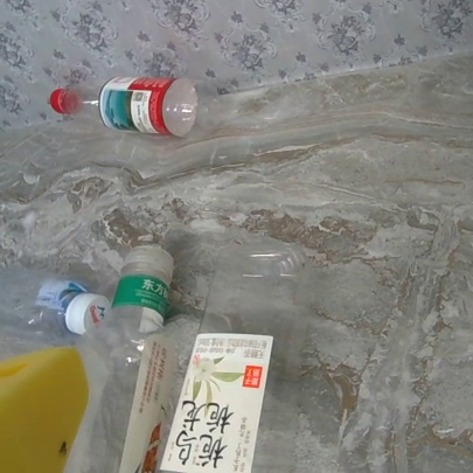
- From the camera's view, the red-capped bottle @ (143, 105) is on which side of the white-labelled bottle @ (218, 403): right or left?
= left
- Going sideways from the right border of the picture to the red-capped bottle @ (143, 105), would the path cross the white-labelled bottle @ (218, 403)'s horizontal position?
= yes
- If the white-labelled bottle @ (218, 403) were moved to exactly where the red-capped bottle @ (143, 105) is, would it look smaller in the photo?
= yes
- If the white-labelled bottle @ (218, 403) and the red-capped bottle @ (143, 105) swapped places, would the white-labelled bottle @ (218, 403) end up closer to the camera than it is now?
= no
